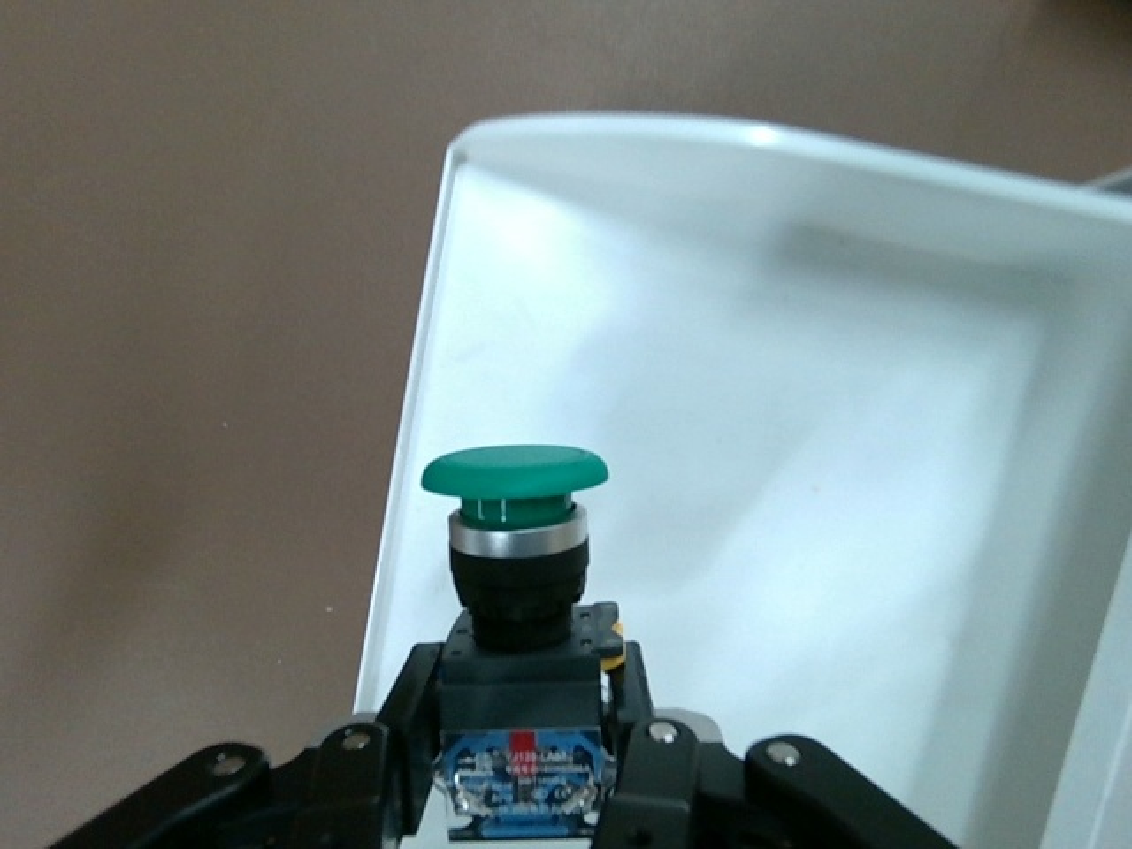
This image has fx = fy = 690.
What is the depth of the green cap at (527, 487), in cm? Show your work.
Physical span ≈ 3.4 cm
Edge pixels: (423, 487), (589, 487)
Span in the image = 589 - 423 = 166 px
Depth = focal length · physical span / span in the image = 690 · 3.4 / 166 = 14.1 cm
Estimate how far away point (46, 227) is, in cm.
29.1
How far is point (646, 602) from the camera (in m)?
0.229
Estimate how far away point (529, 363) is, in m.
0.219
